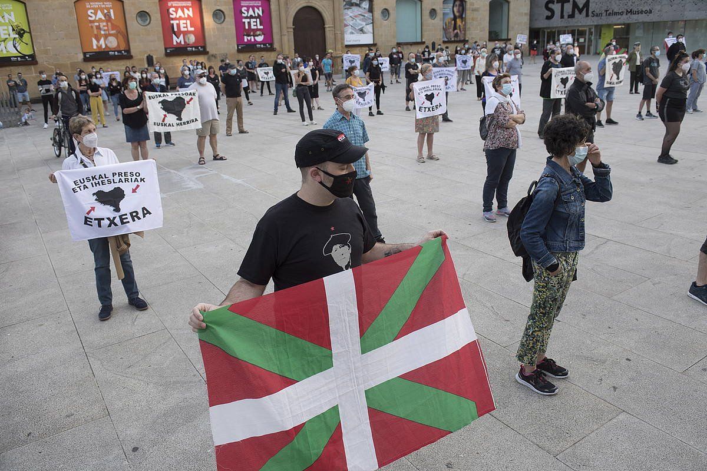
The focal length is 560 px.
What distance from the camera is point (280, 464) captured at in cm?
264

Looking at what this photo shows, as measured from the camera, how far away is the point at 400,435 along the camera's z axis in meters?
2.90

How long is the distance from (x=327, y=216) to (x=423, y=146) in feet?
30.7

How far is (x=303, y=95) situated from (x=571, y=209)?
14.2 metres

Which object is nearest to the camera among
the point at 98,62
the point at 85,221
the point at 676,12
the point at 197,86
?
the point at 85,221

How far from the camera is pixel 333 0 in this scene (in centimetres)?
3644

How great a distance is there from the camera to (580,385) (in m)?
4.10

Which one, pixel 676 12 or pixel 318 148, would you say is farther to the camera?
pixel 676 12

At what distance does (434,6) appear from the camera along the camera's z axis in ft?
134

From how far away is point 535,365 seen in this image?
13.3ft

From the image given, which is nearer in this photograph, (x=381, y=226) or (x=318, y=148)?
(x=318, y=148)

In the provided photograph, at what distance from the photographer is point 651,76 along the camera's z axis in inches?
562

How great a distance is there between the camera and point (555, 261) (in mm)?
3645

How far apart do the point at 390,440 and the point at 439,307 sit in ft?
2.51

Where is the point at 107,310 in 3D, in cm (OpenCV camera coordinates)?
(-243, 74, 550)

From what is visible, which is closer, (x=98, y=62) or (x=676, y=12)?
(x=98, y=62)

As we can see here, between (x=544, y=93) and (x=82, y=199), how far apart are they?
1102cm

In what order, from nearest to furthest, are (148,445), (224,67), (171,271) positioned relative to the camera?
1. (148,445)
2. (171,271)
3. (224,67)

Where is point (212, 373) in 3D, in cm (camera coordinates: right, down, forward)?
(-66, 65, 263)

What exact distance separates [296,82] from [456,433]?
605 inches

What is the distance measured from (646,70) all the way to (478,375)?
45.7ft

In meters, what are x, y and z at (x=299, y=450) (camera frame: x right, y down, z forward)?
(-0.26, 1.03, 2.68)

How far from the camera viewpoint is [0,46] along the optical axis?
2739 cm
